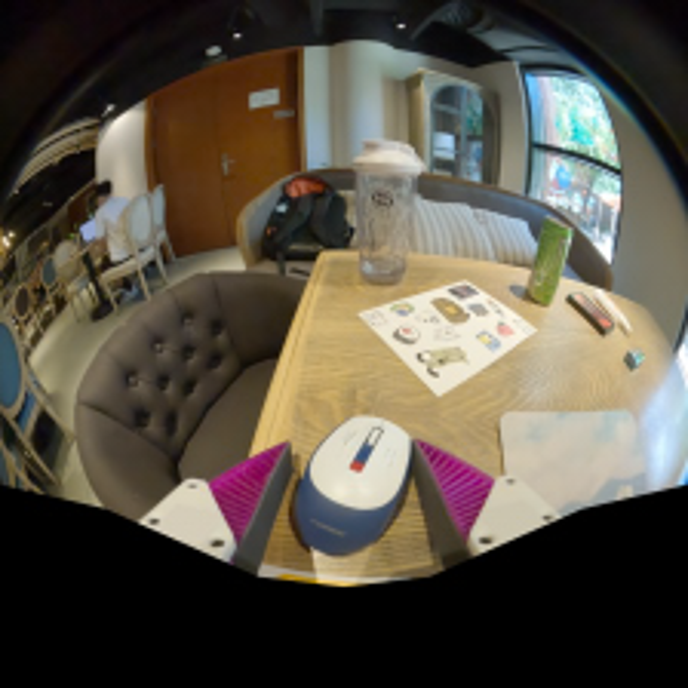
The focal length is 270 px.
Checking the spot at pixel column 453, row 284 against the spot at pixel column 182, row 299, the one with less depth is the spot at pixel column 453, row 284.
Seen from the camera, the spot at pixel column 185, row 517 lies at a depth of 6.8 cm.
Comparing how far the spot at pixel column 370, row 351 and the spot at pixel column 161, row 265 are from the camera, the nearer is the spot at pixel column 370, row 351.
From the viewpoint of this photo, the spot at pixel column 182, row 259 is 271.0 cm away.
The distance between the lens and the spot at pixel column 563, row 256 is 30.7 cm.
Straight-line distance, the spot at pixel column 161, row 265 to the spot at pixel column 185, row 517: 289.4 cm.
